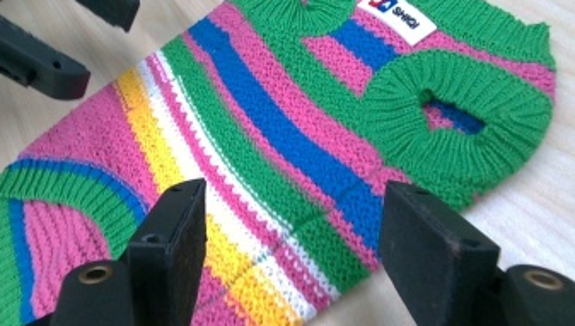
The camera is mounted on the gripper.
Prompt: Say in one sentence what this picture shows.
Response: A small, colorful striped knit garment with ribbed green edges lies on a light wood-look surface, with black gripper parts around it.

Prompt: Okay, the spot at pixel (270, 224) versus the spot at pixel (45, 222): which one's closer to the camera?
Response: The spot at pixel (270, 224).

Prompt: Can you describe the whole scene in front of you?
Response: A knit garment with pink, green, blue, white and yellow stripes is spread out on a pale wood-look surface. It has ribbed green trim around its openings and a white label near the top. Black gripper parts are visible along the bottom and at the upper left.

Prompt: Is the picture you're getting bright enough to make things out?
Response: Yes, it's bright enough to make out the stripes and the knit texture, though the image is a little soft.

